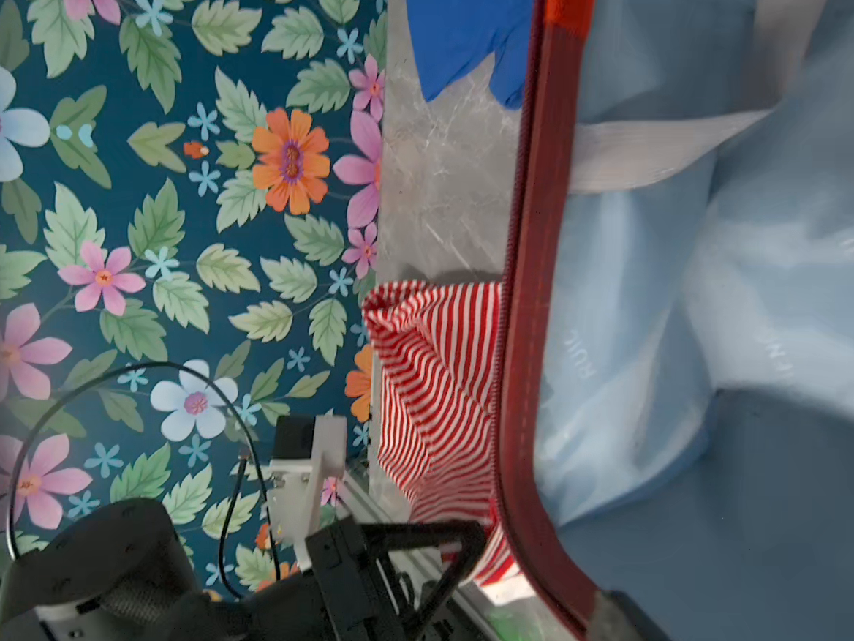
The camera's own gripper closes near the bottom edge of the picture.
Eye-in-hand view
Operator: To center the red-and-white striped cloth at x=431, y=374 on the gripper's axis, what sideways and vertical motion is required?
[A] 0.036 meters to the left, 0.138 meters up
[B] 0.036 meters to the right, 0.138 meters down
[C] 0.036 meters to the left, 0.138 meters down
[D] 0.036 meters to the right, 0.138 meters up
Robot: B
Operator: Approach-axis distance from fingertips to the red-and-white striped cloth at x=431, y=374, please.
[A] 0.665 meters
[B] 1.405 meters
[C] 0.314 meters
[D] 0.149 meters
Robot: C
